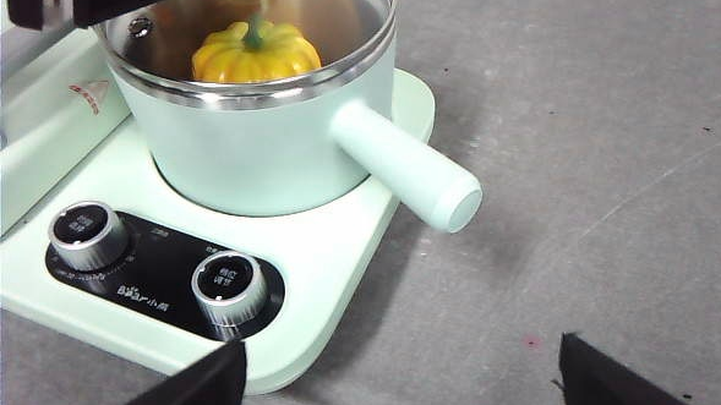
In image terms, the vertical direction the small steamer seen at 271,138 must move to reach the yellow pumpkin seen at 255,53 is up.
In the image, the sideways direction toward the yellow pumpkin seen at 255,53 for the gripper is left.
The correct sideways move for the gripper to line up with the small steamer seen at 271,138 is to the left.
